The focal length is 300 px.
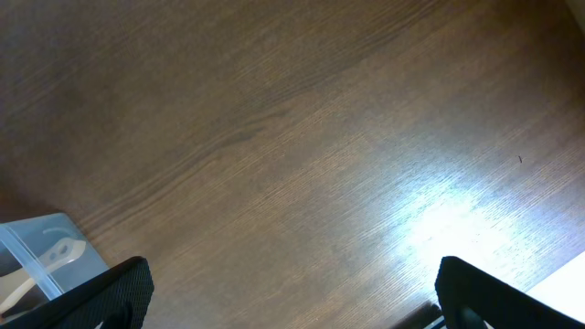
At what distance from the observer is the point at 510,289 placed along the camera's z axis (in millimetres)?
68

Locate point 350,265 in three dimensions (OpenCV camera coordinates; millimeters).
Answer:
(78, 131, 380)

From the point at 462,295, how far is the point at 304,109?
30.6 centimetres

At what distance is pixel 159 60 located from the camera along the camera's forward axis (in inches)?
13.91

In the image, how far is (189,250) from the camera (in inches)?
14.44

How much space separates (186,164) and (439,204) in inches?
12.74

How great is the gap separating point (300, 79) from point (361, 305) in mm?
300

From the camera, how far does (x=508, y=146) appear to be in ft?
1.260

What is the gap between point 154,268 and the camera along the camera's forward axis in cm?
36.5

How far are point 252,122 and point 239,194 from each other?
89mm

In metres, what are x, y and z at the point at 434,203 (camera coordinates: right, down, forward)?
(0.187, 0.051, 0.382)

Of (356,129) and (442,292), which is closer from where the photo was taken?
(442,292)

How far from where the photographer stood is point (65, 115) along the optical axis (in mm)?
350

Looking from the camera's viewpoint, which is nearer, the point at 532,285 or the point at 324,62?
the point at 324,62

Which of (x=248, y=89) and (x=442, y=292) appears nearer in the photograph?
(x=442, y=292)

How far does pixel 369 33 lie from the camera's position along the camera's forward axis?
0.367 metres

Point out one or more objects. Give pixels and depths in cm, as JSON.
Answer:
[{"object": "container", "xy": [41, 251], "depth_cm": 28.1}]

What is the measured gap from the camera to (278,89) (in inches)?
14.30
